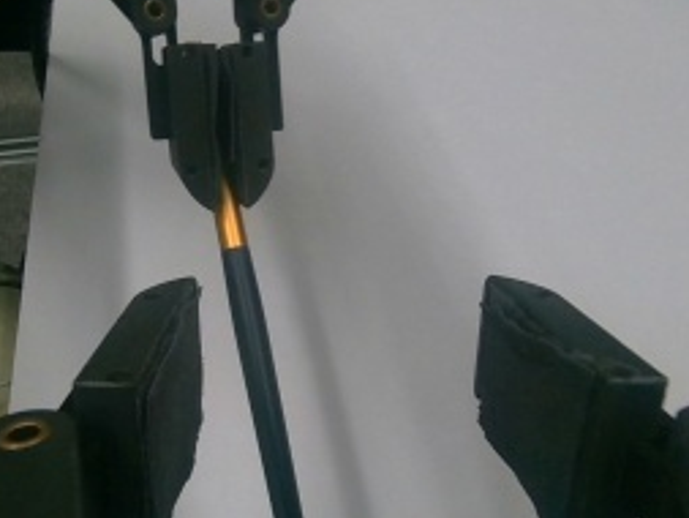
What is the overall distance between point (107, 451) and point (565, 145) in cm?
32.8

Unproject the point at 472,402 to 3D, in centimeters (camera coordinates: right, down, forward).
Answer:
(5.0, 5.7, 23.9)

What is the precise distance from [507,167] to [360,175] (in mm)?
80

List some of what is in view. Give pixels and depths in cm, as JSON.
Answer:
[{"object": "thin brush", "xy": [260, 366], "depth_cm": 13.2}]

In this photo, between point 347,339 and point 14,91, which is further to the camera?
point 14,91

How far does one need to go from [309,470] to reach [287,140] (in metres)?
0.185

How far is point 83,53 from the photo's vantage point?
0.367 meters

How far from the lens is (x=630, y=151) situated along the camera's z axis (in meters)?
0.347

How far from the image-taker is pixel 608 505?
0.074 m

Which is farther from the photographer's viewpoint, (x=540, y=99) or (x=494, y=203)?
(x=540, y=99)

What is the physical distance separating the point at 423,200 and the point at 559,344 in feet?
0.770

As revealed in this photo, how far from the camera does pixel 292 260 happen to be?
278 millimetres

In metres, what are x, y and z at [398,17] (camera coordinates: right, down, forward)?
(0.036, -0.167, 0.422)

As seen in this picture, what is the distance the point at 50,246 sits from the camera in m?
0.269

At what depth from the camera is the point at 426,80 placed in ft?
1.234

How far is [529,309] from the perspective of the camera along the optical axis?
0.288 feet

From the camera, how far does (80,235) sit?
0.901 ft

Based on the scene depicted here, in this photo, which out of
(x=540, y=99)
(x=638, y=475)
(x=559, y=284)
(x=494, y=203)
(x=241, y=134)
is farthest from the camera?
(x=540, y=99)
